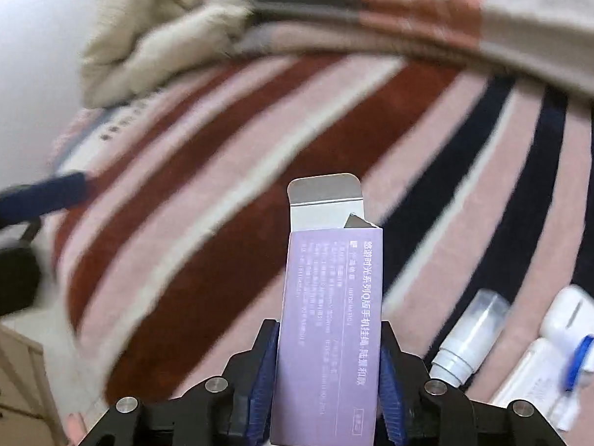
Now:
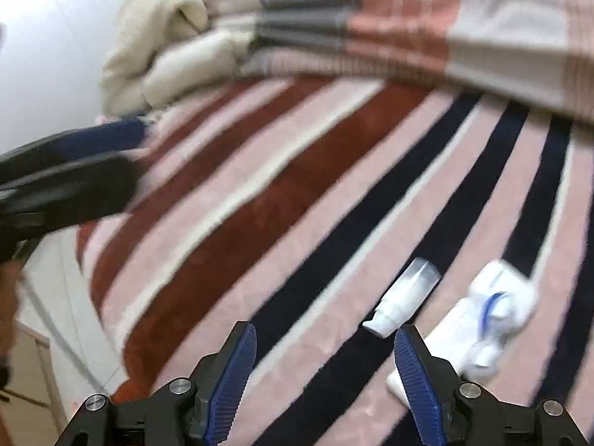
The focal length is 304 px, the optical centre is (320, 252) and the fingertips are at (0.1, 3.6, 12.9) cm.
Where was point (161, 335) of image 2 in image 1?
[144, 387]
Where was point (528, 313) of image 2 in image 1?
out of view
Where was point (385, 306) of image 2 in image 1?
[445, 358]
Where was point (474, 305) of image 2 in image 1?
[555, 350]
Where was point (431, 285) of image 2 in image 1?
[501, 325]
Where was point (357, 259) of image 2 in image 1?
[401, 287]
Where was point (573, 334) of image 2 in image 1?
out of view
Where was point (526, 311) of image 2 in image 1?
out of view
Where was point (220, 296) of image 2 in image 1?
[215, 338]
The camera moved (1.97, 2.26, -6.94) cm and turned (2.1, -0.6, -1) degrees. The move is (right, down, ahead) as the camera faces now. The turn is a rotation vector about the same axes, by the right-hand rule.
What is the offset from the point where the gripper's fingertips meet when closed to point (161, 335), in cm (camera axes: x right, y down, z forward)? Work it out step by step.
Match in image 1: (144, 387)
Lens distortion: too large to triangulate
Depth by eye ≈ 23.9 cm
Right of the camera ≈ -14.3 cm
Down from the camera ≈ 7.4 cm
Offset = (right, down, depth) − fingertips = (-14.3, 7.4, 23.9) − (0.1, 3.6, 12.9) = (-14.4, 3.8, 11.0) cm
Would the fingertips close on that exact spot? no
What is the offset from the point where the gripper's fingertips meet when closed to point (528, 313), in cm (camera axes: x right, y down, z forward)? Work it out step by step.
Match in image 1: out of view, so can't triangulate
Depth by eye ≈ 17.6 cm
Right of the camera ≈ 14.8 cm
Down from the camera ≈ 4.3 cm
Offset = (right, down, depth) − fingertips = (14.8, 4.3, 17.6) − (0.1, 3.6, 12.9) = (14.7, 0.7, 4.7) cm
Would the fingertips close on that exact spot? no
